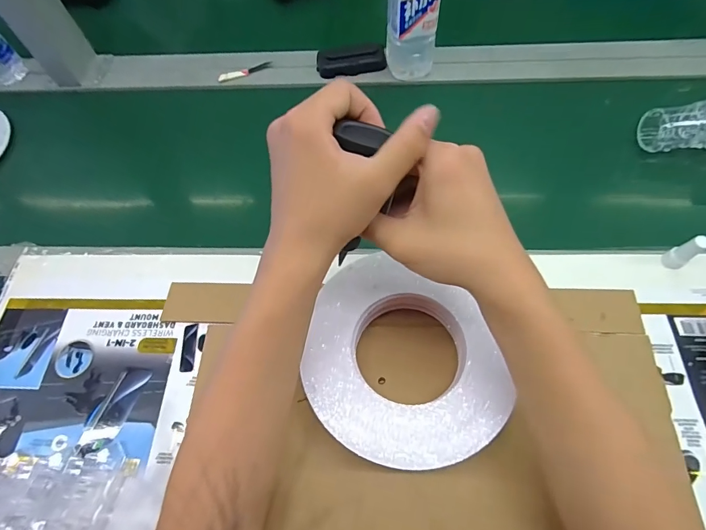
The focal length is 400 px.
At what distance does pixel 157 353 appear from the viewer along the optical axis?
429mm

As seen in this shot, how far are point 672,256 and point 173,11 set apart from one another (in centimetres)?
107.9

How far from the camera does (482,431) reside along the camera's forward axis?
1.057ft

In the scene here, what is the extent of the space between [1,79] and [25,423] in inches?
24.18

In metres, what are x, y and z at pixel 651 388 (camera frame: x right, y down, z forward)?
(0.290, 0.119, 0.383)

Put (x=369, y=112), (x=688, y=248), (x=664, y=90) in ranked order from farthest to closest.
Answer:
(x=664, y=90) > (x=688, y=248) > (x=369, y=112)

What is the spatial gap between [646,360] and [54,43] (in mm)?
901

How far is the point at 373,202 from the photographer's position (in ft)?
0.838

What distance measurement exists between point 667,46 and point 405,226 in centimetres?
75.8

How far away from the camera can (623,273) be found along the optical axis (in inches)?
17.38

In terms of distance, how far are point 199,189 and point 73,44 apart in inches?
19.65

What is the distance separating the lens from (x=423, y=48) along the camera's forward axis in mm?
568

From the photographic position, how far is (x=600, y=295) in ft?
1.411

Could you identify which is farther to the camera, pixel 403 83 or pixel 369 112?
pixel 403 83

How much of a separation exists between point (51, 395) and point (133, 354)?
8.7 cm

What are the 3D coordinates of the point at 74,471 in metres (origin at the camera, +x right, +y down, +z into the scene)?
(-0.235, 0.174, 0.334)

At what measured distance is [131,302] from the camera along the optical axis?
1.543 ft

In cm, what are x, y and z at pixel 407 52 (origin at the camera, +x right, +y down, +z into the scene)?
(7.8, -30.7, 57.0)

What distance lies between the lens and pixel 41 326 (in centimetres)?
45.5

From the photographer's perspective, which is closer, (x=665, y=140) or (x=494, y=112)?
(x=665, y=140)

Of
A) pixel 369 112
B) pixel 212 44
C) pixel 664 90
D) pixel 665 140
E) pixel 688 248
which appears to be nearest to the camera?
pixel 369 112

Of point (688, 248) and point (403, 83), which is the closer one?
point (688, 248)

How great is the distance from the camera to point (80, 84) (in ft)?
2.089
